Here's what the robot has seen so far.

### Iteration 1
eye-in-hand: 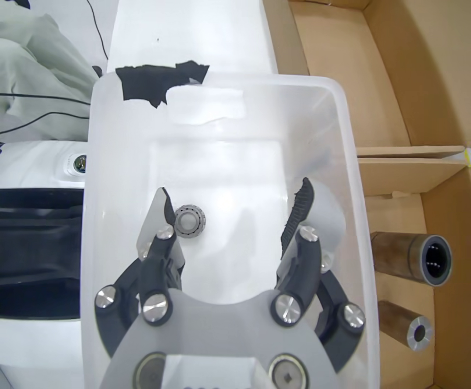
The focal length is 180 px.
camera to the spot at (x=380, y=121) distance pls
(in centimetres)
25.2

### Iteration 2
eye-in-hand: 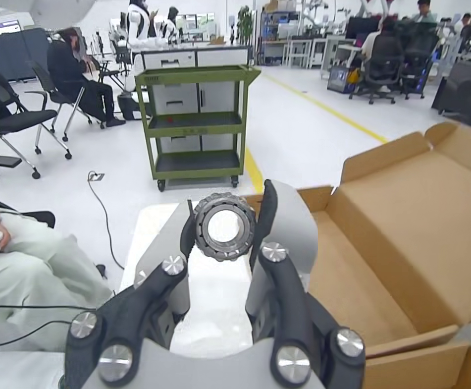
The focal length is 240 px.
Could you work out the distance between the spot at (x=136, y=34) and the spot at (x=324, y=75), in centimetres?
361.2
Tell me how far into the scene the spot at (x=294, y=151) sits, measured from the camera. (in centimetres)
214.8

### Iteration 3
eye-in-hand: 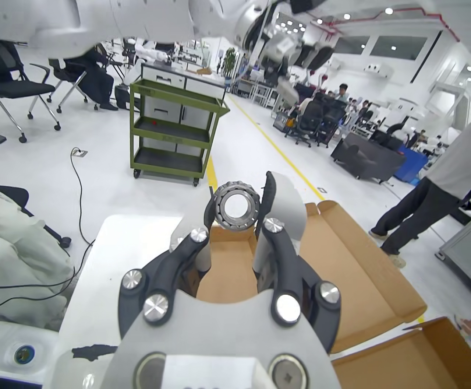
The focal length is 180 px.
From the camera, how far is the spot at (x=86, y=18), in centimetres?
27.6
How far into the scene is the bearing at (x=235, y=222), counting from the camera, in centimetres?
12.2

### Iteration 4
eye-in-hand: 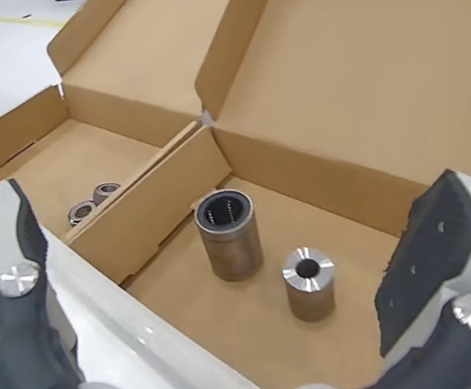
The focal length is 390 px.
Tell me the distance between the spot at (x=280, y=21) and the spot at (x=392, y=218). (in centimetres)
23.7
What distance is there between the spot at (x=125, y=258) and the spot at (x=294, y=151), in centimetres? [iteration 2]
162.1

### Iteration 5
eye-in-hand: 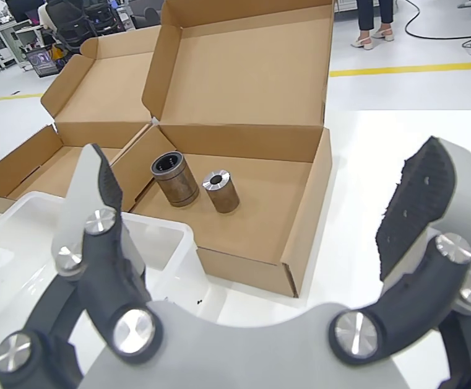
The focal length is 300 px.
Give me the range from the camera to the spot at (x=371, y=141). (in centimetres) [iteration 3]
283.6
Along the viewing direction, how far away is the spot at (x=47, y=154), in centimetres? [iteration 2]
219.9
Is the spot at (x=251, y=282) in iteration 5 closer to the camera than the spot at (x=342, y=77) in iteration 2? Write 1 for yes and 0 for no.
1
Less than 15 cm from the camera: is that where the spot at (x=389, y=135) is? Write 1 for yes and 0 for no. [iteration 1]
0
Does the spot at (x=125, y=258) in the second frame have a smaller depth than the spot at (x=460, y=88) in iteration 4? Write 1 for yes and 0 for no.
0
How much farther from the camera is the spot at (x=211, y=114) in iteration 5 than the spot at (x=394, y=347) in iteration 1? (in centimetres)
29.0
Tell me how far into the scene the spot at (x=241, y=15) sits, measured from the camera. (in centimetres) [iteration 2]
515.6
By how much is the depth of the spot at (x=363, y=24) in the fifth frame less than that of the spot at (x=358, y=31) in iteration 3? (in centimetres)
298.0
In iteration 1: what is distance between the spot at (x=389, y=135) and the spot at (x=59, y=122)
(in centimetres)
75.2
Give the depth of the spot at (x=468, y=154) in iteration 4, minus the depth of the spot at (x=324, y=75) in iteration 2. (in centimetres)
-446.1
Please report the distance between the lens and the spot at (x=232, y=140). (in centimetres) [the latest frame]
48.8
